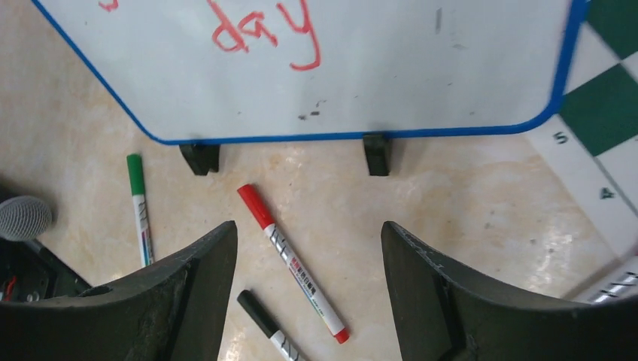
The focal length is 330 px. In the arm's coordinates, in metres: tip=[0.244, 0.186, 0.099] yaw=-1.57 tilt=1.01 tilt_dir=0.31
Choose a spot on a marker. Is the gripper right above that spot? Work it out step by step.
Marker: pixel (249, 195)
Where the gripper would land: (366, 220)
Gap right in the image: about -0.094 m
Gap up in the image: about 0.018 m
Image right, in the arm's axes = (cos(yaw), sin(yaw)) = (cos(-1.57), sin(-1.57)) = (0.001, -1.000)
Image up, in the arm's axes = (-sin(yaw), cos(yaw)) = (1.000, 0.001)
Move = gap right * image right + gap up * image up = -0.094 * (0.001, -1.000) + 0.018 * (1.000, 0.001) = (0.018, 0.094) m
New position = tip + move = (0.244, 0.186) + (0.018, 0.094) = (0.262, 0.280) m
Distance to move = sqrt(0.018^2 + 0.094^2) = 0.096 m
Lined up (within 0.02 m)? 0.096 >= 0.02, so no
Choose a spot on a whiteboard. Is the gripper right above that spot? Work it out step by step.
Whiteboard: pixel (222, 71)
Where the gripper would land: (366, 220)
Gap right in the image: about -0.072 m
Gap up in the image: about 0.093 m
Image right, in the arm's axes = (cos(yaw), sin(yaw)) = (cos(-1.57), sin(-1.57)) = (0.001, -1.000)
Image up, in the arm's axes = (-sin(yaw), cos(yaw)) = (1.000, 0.001)
Move = gap right * image right + gap up * image up = -0.072 * (0.001, -1.000) + 0.093 * (1.000, 0.001) = (0.093, 0.072) m
New position = tip + move = (0.244, 0.186) + (0.093, 0.072) = (0.337, 0.258) m
Distance to move = sqrt(0.093^2 + 0.072^2) = 0.118 m
Lined up (within 0.02 m)? 0.118 >= 0.02, so no
